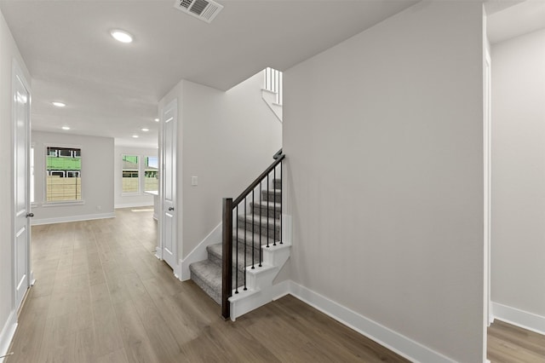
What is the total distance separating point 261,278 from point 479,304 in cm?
171

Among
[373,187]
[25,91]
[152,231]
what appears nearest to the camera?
[373,187]

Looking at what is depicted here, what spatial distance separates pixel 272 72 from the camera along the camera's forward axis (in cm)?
424

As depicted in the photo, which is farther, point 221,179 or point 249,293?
point 221,179

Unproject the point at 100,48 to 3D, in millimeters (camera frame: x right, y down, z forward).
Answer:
(-1674, -1292, 2262)

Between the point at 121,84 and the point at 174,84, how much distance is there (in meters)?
0.73

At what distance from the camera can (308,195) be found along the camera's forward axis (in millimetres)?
2486

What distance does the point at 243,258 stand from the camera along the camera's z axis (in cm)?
280

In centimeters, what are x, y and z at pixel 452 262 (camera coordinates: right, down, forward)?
(119, 54, 153)

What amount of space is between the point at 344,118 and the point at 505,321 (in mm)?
2346

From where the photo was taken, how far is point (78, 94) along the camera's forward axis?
11.5 ft

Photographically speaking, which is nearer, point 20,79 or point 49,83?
point 20,79

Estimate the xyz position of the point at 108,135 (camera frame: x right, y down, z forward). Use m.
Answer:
(-4.90, -1.39, 6.93)

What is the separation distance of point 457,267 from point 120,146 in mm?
10754

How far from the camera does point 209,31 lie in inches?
78.5

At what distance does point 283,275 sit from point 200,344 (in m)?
1.08

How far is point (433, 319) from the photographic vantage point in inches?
63.5

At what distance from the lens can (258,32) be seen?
6.59 ft

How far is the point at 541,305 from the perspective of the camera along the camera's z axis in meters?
1.97

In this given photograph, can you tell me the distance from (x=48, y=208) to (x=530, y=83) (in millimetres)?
9628

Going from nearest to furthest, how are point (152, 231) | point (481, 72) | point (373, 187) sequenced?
point (481, 72)
point (373, 187)
point (152, 231)

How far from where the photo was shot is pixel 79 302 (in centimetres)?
244
